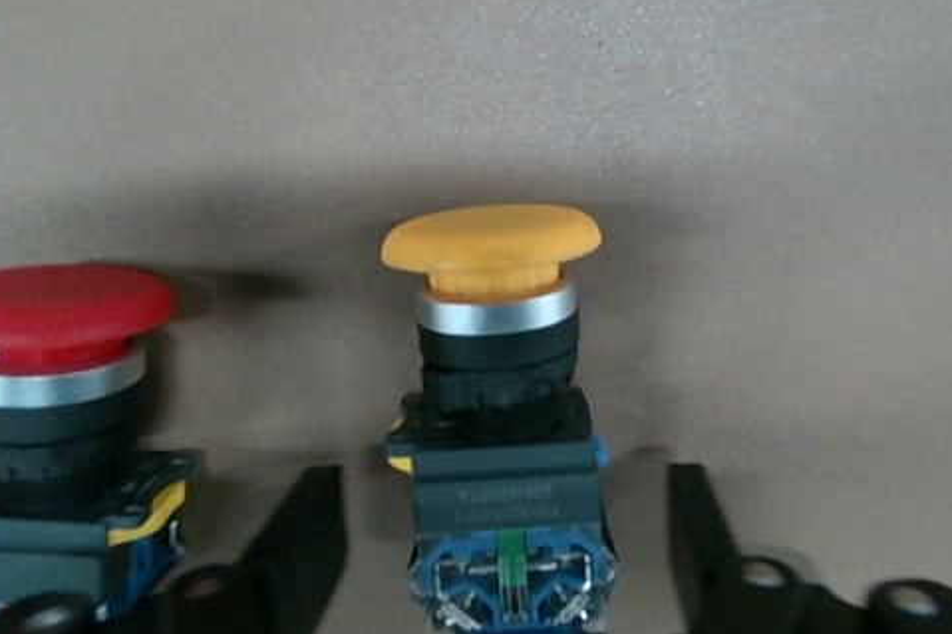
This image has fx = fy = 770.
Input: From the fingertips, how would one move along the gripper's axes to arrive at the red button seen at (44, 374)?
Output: left: 0.079 m, up: 0.035 m and back: 0.026 m
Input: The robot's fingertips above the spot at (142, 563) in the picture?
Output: yes
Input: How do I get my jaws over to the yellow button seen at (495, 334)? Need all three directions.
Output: left: 0.000 m, up: 0.040 m and back: 0.016 m
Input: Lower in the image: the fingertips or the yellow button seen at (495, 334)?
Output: the fingertips
